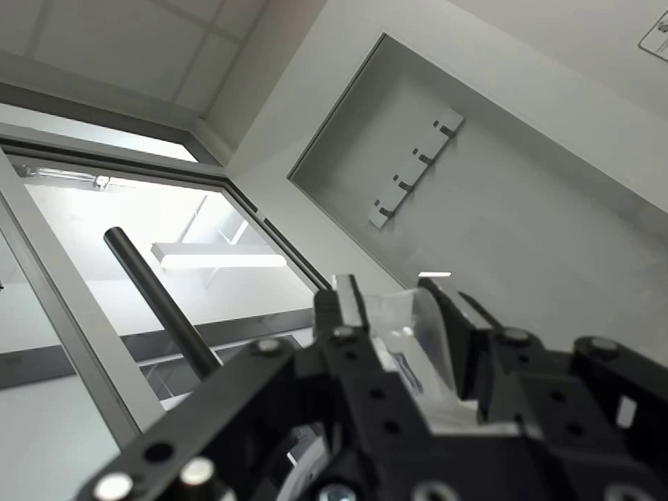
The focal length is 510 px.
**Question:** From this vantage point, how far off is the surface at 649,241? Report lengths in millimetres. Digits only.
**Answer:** 1537

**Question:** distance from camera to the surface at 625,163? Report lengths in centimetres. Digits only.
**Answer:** 152.3

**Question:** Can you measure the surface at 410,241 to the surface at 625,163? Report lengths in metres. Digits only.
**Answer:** 0.691

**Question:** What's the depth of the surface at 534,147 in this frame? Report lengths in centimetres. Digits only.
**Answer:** 164.4

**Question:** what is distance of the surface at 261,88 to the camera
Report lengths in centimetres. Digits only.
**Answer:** 207.3

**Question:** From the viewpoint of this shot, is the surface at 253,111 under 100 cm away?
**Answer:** nope

